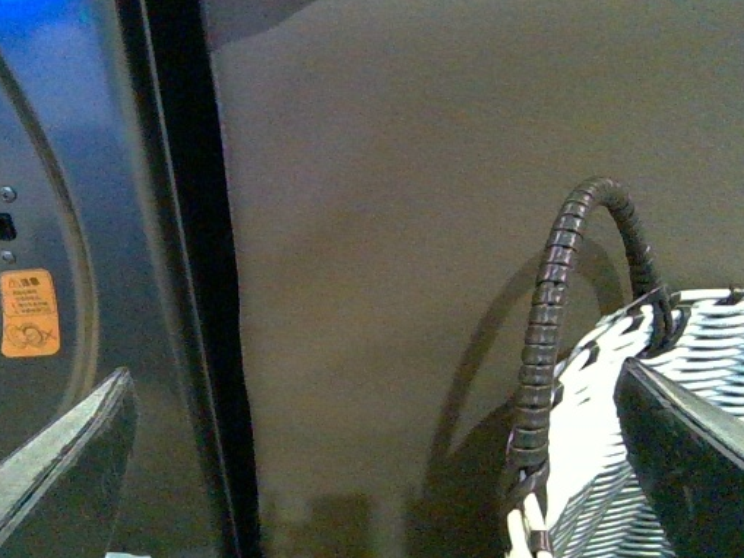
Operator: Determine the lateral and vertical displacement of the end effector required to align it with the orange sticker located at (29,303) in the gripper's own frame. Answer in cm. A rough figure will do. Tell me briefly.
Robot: Move 17 cm to the left and 13 cm down.
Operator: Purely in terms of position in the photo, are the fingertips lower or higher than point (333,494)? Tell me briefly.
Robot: The fingertips are higher in the photo.
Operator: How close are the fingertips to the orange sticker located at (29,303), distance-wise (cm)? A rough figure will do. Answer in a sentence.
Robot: From the fingertips, the distance to the orange sticker located at (29,303) comes to 29 cm.
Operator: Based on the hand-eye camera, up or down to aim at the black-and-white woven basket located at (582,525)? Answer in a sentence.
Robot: For the jaws to point directly at the black-and-white woven basket located at (582,525), the camera frame direction is down.
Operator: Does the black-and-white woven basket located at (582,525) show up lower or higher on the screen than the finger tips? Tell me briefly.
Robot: In the picture, the black-and-white woven basket located at (582,525) appears lower than the finger tips.
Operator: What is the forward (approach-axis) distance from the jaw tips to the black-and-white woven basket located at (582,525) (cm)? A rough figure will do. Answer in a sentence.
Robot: The approach depth from the fingertips to the black-and-white woven basket located at (582,525) is about 18 cm.
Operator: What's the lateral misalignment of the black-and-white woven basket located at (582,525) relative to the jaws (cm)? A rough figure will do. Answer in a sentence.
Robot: The sideways correction needed to align the end effector with the black-and-white woven basket located at (582,525) is 18 cm to the right.
